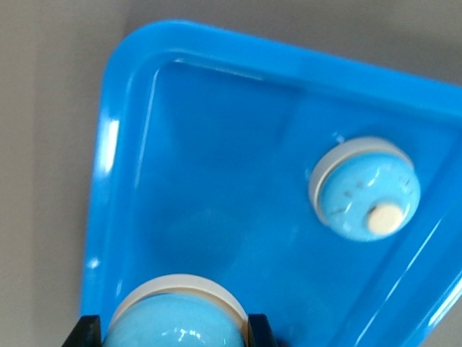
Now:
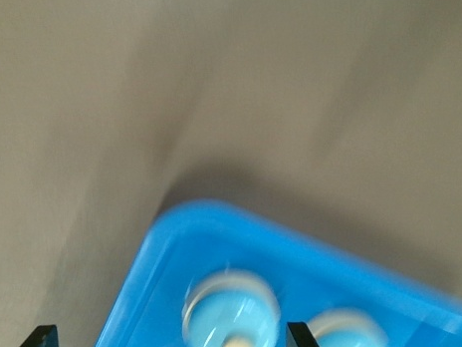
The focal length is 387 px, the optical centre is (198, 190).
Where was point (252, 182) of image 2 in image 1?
[220, 0]
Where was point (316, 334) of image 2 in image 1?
[332, 170]
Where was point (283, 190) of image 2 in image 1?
[260, 3]
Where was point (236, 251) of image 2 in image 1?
[222, 93]
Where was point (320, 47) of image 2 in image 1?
out of view
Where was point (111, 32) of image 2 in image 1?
out of view
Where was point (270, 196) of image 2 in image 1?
[246, 14]
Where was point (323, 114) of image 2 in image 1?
out of view
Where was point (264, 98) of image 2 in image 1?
out of view
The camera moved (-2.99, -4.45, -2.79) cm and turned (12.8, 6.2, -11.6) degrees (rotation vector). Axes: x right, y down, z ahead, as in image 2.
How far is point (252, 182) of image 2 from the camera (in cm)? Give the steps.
Match in image 1: (220, 0)
Lens distortion: small
With the camera's turn undone = (220, 0) rotated by (-12.8, -6.2, 11.6) degrees = (205, 102)
Shift in y = 102 - 182 = -80 px
Pixels from centre = 102 - 190 = -88 px
Depth = (focal length * move down - pixels from centre * move ahead) / shift = (387 * (-4.45) - (-88) * (-2.79)) / (-80) = (-1722.15 - 245.52) / (-80) = -1967.67 / (-80) = 24.6 cm
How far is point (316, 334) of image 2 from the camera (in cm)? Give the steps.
Match in image 1: (332, 170)
Lens distortion: small
With the camera's turn undone = (332, 170) rotated by (-12.8, -6.2, 11.6) degrees = (282, 279)
Shift in y = 279 - 334 = -55 px
Pixels from centre = 279 - 190 = 89 px
Depth = (focal length * move down - pixels from centre * move ahead) / shift = (387 * (-4.45) - 89 * (-2.79)) / (-55) = (-1722.15 - (-248.31)) / (-55) = -1473.84 / (-55) = 26.8 cm
